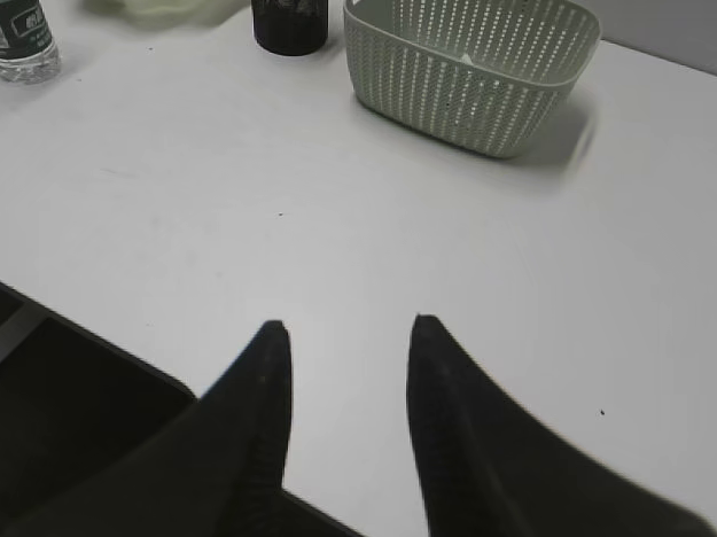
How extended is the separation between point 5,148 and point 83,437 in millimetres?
727

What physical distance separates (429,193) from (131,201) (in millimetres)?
238

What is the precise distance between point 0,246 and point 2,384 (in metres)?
0.816

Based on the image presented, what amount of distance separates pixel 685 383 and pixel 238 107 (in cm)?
41.9

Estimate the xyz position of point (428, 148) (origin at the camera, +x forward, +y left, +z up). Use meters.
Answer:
(0.499, -0.063, 0.107)

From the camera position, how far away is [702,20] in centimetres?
57.5

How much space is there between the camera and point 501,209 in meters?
0.461

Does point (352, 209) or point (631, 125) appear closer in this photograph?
point (352, 209)

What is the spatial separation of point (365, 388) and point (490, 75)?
249mm

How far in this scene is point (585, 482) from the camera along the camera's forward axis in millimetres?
67

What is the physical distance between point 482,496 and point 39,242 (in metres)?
0.423

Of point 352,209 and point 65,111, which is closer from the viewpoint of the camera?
point 352,209

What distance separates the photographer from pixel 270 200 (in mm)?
448

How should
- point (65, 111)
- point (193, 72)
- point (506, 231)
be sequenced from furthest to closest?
1. point (193, 72)
2. point (65, 111)
3. point (506, 231)

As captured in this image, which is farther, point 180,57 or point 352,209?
point 180,57

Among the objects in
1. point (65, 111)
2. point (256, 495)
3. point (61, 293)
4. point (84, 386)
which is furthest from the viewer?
point (84, 386)

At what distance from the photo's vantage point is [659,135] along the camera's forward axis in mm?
533

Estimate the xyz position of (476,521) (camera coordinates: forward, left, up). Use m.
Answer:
(0.072, -0.015, -0.032)

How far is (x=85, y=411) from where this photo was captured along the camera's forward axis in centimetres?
106.1

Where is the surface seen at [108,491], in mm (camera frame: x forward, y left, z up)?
(64, 28, -25)

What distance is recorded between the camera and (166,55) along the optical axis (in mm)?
552

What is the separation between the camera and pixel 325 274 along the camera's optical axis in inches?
16.11

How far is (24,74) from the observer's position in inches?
19.76
